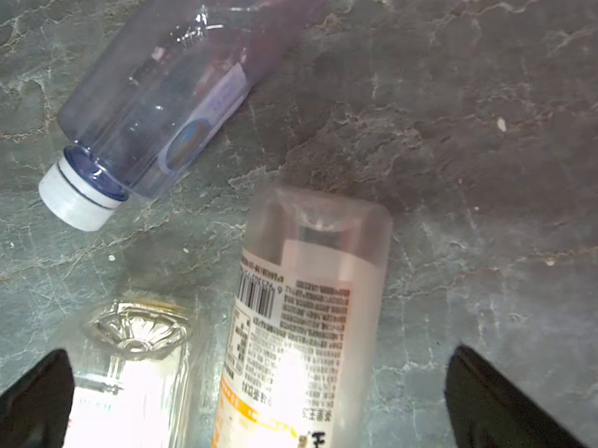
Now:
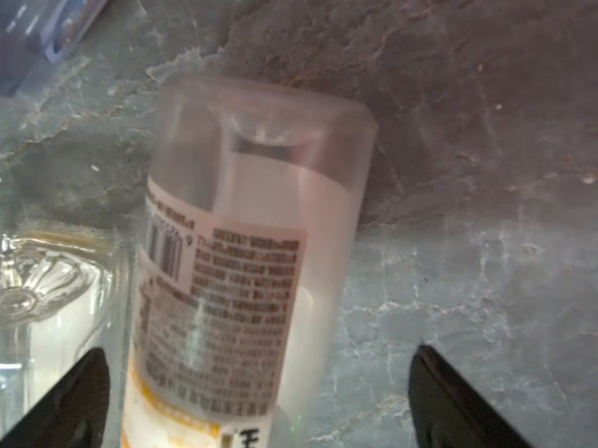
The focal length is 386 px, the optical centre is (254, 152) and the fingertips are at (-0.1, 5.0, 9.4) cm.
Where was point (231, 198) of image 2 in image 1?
[305, 263]
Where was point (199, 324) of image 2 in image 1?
[285, 348]
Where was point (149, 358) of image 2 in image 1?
[245, 380]
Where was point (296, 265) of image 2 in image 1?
[348, 307]
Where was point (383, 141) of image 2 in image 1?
[396, 232]
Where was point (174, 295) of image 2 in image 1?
[267, 329]
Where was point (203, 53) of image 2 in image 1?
[268, 169]
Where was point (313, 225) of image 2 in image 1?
[357, 283]
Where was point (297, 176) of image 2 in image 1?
[346, 249]
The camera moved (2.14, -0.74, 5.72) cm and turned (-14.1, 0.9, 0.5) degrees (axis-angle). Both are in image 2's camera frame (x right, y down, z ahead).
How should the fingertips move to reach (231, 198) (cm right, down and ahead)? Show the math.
Same point in image 1: (305, 263)
Lens distortion: small
Corrected for the turn = (305, 263) rotated by (14.1, -0.9, -0.5) degrees = (298, 165)
Shift in x = 298 - 231 = 67 px
Pixels from centre = 298 - 254 = 44 px
Depth = (focal length * move right - pixels from centre * move ahead) / shift = (386 * 2.14 - 44 * 5.72) / 67 = (826.04 - 251.68) / 67 = 574.36 / 67 = 8.6 cm
Right of the camera = (x - centre x) * depth / focal length = (231 - 254) * 8.6 / 386 = -0.5 cm
Down from the camera = (y - centre y) * depth / focal length = (198 - 152) * 8.6 / 386 = 1.0 cm
Offset = (right, down, depth) - fingertips = (-0.5, 1.0, 8.6) - (-0.1, 5.0, 9.4) = (-0.4, -4.0, -0.8) cm
Between the fingers? no
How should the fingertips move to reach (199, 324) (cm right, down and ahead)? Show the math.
Same point in image 1: (285, 348)
Lens distortion: small
Corrected for the turn = (285, 348) rotated by (14.1, -0.9, -0.5) degrees = (278, 239)
Shift in y = 239 - 324 = -85 px
Pixels from centre = 239 - 152 = 87 px
Depth = (focal length * move down - pixels from centre * move ahead) / shift = (386 * (-0.74) - 87 * 5.72) / (-85) = (-285.64 - 497.64) / (-85) = -783.28 / (-85) = 9.2 cm
Right of the camera: about -1.3 cm
Down from the camera: about 3.8 cm
Offset = (right, down, depth) - fingertips = (-1.3, 3.8, 9.2) - (-0.1, 5.0, 9.4) = (-1.2, -1.2, -0.2) cm
Between the fingers? maybe
